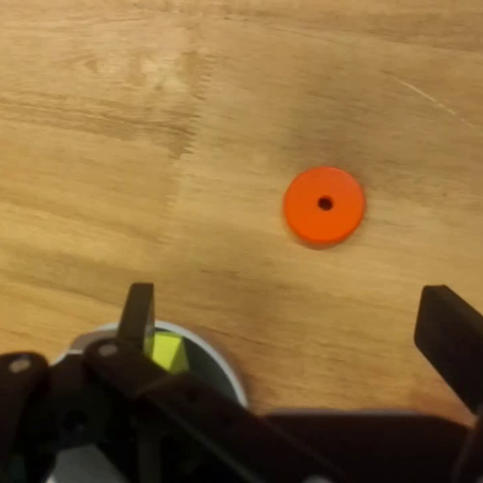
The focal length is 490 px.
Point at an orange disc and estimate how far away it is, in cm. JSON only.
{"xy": [323, 198], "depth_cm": 23.5}
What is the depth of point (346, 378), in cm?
23.4
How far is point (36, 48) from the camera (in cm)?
27.5
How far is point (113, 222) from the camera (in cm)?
26.0
